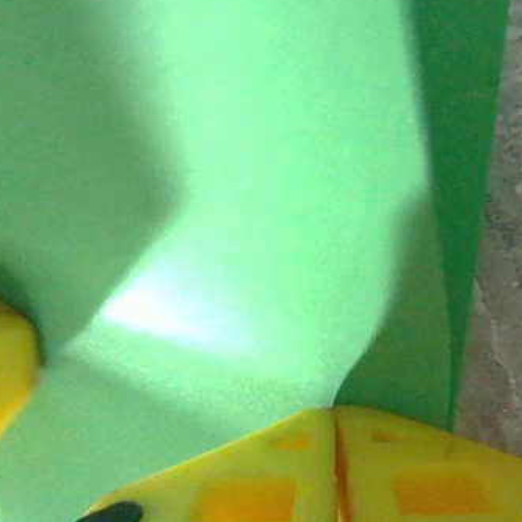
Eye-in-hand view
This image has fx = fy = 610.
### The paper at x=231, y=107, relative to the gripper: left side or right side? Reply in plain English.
Relative to my fingers, the paper at x=231, y=107 is on my left.

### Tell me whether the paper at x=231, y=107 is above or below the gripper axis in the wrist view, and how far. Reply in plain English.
The up/down move of the end effector in its own frame that lines it up with the paper at x=231, y=107 is 50 millimeters up.

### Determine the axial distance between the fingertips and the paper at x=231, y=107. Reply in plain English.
To be level with the paper at x=231, y=107, the gripper must still advance 6 millimeters.

